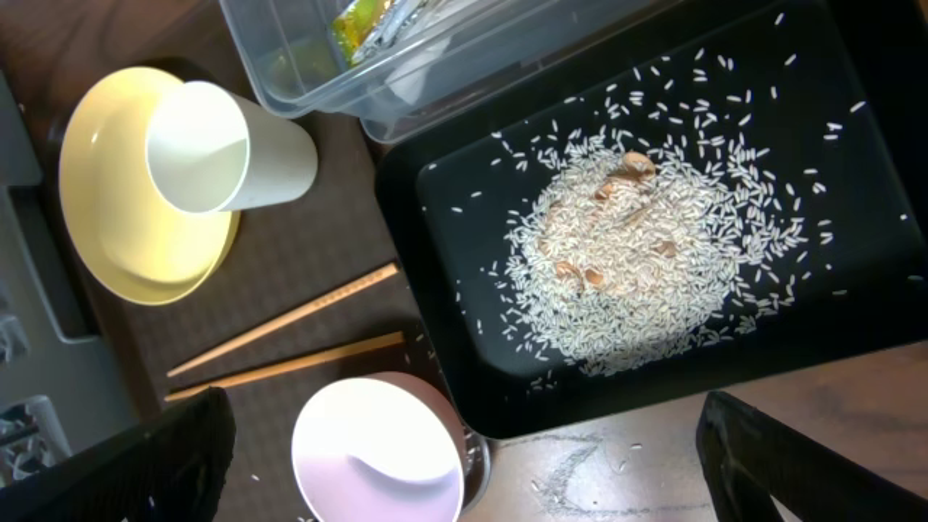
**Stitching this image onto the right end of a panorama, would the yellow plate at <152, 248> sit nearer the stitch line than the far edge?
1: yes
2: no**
1

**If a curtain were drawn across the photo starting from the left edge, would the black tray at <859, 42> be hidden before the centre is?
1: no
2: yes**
1

